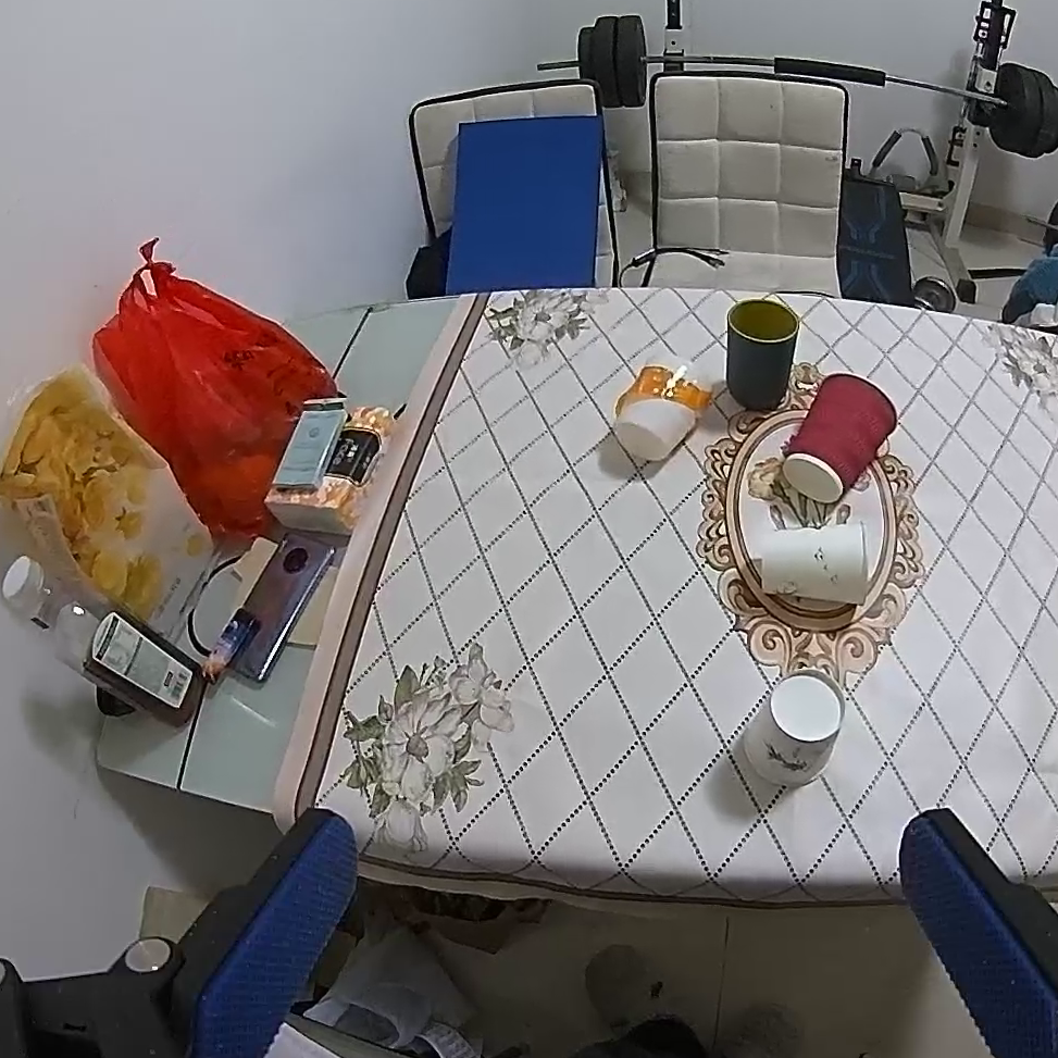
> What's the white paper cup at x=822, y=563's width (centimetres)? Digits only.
5.8
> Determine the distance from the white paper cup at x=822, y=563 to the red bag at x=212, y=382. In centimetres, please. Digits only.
62.8
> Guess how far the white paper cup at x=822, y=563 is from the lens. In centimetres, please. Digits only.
52.9
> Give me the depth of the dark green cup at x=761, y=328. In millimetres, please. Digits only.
628
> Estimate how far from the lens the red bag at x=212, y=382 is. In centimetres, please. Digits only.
57.2
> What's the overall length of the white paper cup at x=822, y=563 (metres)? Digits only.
0.093
